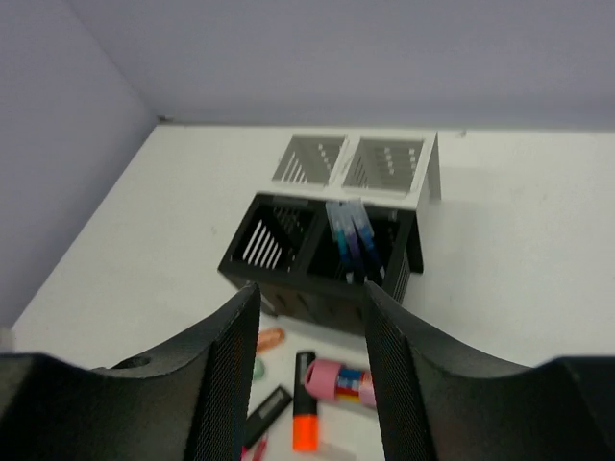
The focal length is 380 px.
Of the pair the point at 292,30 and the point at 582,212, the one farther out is the point at 292,30.
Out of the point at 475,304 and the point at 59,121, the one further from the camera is the point at 59,121.
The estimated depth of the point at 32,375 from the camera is 0.035 meters.
